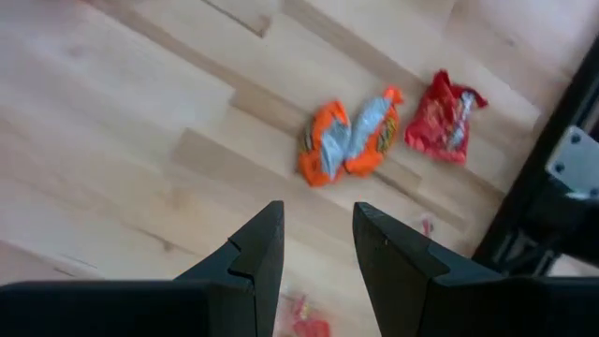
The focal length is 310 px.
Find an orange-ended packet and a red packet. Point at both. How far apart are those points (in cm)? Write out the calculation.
Orange-ended packet: at (375, 129), depth ≈ 24.8 cm
Red packet: at (437, 130), depth ≈ 26.4 cm
Difference in the image plane ≈ 5.8 cm
Depth difference = 26.4 - 24.8 = 1.6 cm
Total distance = √(difference in the image plane² + depth difference²) = √(5.8² + 1.6²) = 6.0 cm
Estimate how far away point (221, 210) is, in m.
0.25
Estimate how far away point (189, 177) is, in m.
0.24
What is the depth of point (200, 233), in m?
0.25
